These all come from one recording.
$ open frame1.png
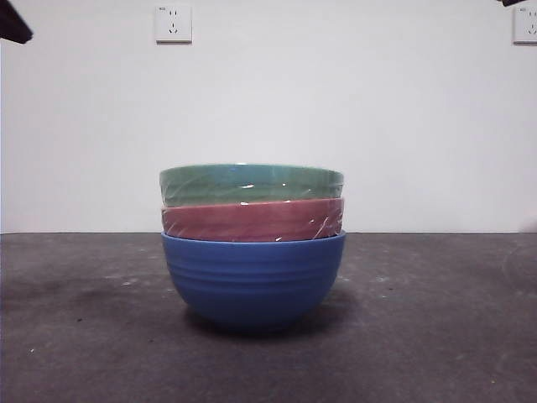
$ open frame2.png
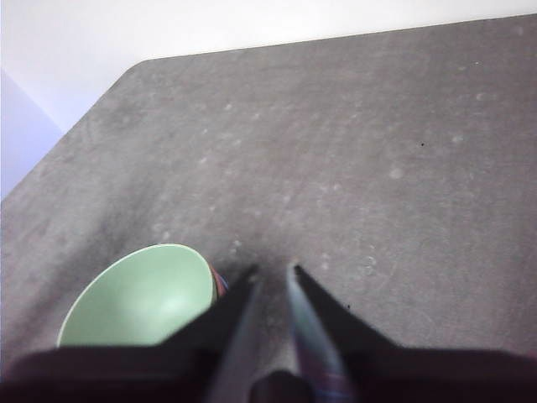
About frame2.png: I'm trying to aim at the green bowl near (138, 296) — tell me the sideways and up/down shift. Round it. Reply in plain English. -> Just 0.15 m to the left and 0.17 m down.
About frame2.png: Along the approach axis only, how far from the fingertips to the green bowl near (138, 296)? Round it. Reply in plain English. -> Something like 0.24 m.
